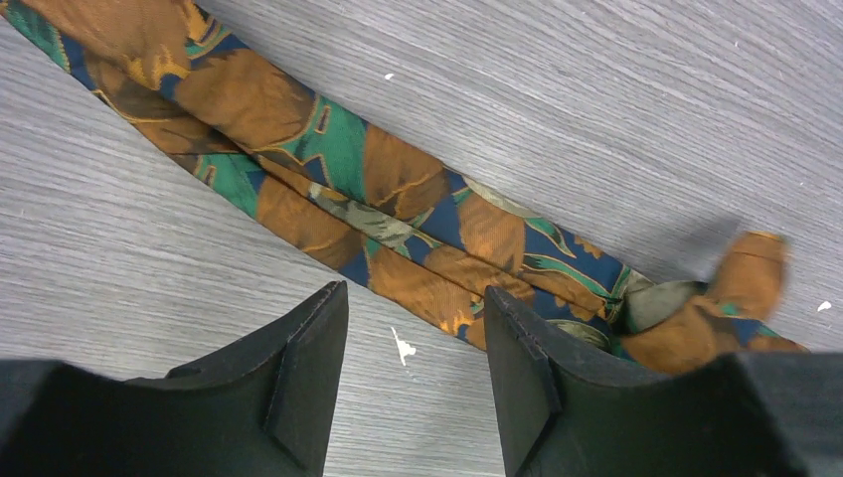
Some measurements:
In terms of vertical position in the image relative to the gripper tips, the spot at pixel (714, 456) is further down.
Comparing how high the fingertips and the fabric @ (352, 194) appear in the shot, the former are lower.
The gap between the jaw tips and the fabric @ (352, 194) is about 5.6 cm.
